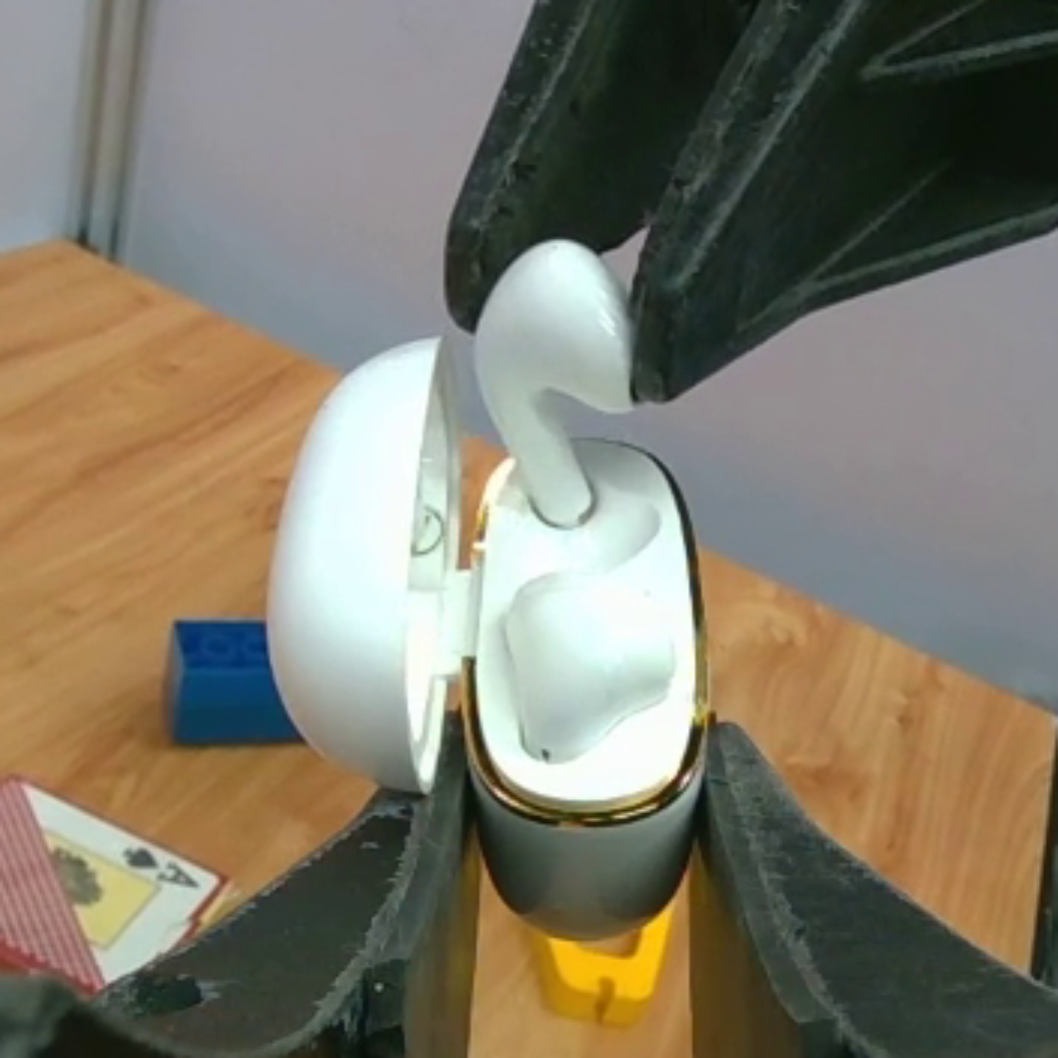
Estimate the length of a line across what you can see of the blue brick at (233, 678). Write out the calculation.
Actual size ≈ 5.0 cm
Edges: (233, 621), (233, 744)
Apparent size = 744 − 621 = 123 px
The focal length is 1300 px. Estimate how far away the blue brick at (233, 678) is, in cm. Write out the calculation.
Distance from the camera = focal length × actual size / apparent size = 1300 × 5.0 / 123 = 52.8 cm
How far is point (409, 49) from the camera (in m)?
0.779
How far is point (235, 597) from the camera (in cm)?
61.0
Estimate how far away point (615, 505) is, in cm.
12.8
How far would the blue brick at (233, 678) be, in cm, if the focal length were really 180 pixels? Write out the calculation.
Distance from the camera = focal length × actual size / apparent size = 180 × 5.0 / 123 = 7.3 cm
